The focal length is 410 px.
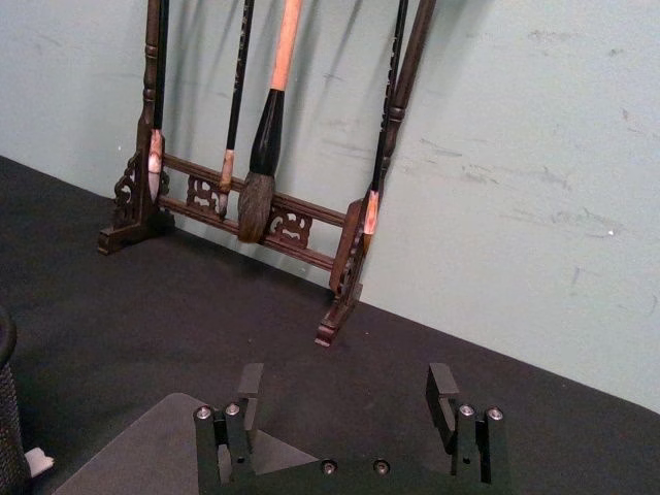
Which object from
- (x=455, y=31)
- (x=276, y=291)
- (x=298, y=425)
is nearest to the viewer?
(x=298, y=425)

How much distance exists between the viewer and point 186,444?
237mm

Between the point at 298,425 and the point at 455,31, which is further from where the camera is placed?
the point at 455,31

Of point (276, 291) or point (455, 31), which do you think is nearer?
point (455, 31)

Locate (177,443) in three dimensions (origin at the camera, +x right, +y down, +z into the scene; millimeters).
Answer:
(-88, 115, 237)

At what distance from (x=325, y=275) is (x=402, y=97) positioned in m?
0.214

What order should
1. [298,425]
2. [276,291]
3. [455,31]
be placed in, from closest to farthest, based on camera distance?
[298,425], [455,31], [276,291]

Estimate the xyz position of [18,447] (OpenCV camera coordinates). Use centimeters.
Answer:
(-14.2, 9.2, 18.5)

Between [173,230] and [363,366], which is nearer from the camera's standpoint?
[363,366]

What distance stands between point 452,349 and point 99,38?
1.776 feet

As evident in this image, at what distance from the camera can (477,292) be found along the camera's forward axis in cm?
39.2

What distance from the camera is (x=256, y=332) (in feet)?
1.164

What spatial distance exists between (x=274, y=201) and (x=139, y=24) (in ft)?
0.927

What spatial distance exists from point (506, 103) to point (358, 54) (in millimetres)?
139

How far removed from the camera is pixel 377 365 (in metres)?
0.347

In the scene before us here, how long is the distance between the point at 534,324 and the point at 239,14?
420mm

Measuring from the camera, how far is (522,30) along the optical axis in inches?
12.47

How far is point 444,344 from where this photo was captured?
15.63 inches

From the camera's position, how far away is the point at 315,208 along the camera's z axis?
0.373m

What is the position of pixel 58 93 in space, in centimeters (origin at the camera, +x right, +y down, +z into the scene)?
(-36.2, -20.8, 54.0)

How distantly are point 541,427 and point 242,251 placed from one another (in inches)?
13.71

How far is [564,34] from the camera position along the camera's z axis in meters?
0.307

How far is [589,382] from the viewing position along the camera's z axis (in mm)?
375
